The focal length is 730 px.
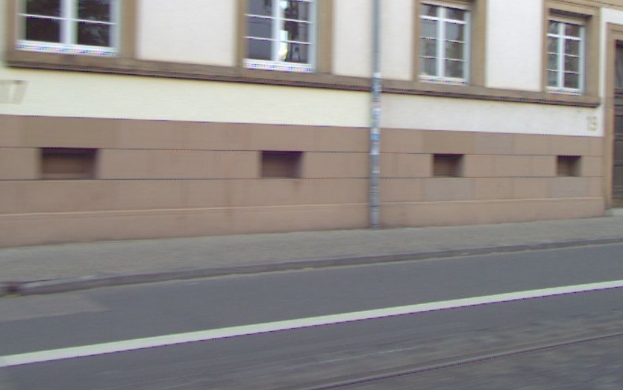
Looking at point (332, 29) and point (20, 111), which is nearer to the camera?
point (20, 111)

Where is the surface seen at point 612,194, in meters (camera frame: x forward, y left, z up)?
(16.65, -6.62, 0.04)

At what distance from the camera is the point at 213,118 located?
35.4ft

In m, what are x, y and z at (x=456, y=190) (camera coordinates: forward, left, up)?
(13.69, -2.65, 0.10)

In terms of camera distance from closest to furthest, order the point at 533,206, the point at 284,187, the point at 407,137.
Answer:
the point at 284,187 < the point at 407,137 < the point at 533,206

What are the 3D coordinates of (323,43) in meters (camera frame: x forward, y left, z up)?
(11.81, -0.18, 2.36)

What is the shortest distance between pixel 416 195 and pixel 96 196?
5.76 meters

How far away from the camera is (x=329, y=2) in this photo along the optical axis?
11.7 metres

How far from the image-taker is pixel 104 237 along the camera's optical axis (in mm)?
9902

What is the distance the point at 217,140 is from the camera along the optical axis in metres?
10.9

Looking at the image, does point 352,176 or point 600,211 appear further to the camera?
point 600,211

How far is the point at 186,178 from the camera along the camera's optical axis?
1061 cm

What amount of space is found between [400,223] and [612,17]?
23.7 ft

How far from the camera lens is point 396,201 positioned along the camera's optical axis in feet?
42.0

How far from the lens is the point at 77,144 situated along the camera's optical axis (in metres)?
9.99

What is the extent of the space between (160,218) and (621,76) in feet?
39.2

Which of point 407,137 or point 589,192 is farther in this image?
point 589,192

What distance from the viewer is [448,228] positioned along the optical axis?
12.2 meters

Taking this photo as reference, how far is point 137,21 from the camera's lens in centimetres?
1005

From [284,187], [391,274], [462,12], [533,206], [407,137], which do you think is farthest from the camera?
[533,206]

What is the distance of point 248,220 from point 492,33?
612cm

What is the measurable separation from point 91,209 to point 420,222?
226 inches

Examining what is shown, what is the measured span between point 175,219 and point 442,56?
6.31 m
